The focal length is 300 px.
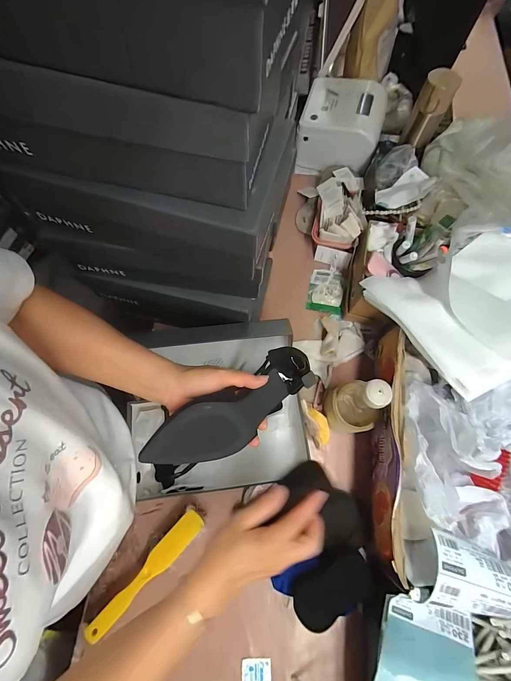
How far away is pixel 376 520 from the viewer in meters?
0.48

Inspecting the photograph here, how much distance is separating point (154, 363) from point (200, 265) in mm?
135

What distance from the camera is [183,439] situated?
0.33 meters

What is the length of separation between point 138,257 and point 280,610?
595 mm

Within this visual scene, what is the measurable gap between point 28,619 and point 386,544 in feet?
1.46

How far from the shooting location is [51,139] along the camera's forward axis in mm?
256

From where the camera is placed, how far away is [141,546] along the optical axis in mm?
511

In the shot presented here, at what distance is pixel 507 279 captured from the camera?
54.5cm

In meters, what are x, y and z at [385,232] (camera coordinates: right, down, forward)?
(0.269, -0.225, 0.620)

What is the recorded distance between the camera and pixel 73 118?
0.23m

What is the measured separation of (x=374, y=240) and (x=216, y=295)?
0.36 meters

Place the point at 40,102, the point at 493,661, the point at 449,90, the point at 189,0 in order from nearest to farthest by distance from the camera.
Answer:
the point at 189,0
the point at 40,102
the point at 493,661
the point at 449,90

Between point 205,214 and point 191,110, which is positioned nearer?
point 191,110

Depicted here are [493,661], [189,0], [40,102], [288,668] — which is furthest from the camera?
[288,668]

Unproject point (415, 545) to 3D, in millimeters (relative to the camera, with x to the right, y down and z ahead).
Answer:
(223, 286, 417)

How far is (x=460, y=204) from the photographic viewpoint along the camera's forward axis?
602mm

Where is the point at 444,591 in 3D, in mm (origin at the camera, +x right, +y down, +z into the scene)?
(224, 298, 355)

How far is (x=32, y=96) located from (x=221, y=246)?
0.597ft

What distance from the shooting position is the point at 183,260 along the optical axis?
1.231ft

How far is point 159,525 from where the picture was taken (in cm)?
52.2

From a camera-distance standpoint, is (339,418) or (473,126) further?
(473,126)

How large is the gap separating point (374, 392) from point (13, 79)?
481 millimetres
